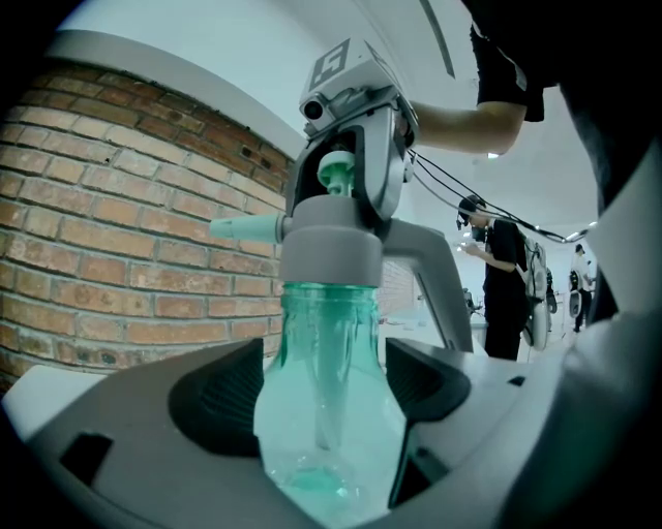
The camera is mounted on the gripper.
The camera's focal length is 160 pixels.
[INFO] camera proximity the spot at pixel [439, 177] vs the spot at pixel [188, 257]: The spot at pixel [188, 257].
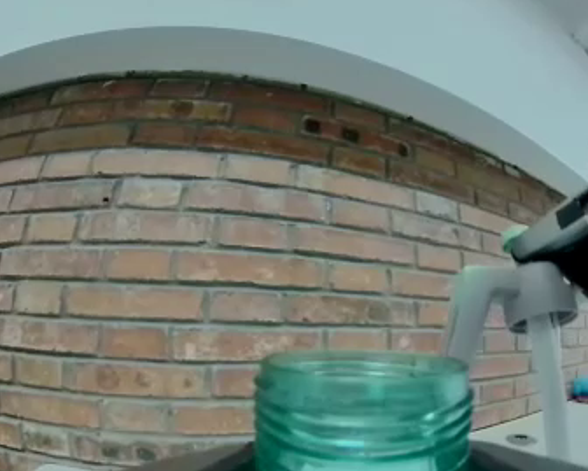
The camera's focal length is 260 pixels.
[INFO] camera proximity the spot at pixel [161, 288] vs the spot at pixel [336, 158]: The spot at pixel [161, 288].
